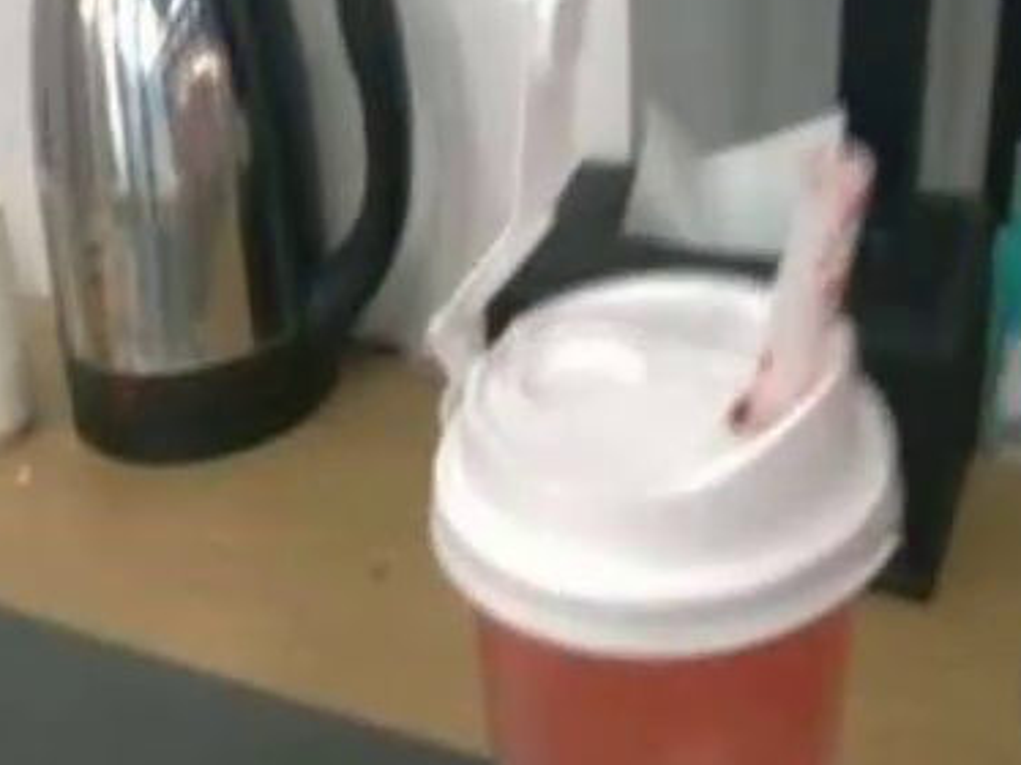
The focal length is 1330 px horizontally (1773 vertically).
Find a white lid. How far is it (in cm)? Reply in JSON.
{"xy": [607, 515], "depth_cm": 23.6}
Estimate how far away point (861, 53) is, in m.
0.71
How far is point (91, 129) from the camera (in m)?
0.66
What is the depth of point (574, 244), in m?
0.61
